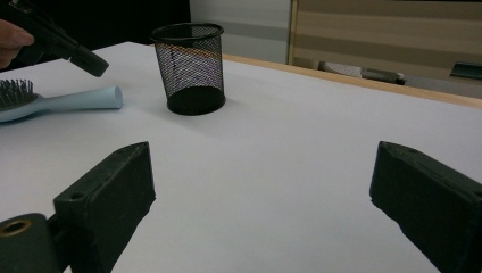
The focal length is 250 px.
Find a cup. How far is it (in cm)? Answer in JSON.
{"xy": [187, 41], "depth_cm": 26.9}
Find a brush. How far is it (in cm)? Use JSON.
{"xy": [22, 102], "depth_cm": 31.9}
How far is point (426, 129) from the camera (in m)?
0.28
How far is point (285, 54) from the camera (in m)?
1.50
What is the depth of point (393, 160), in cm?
8.3
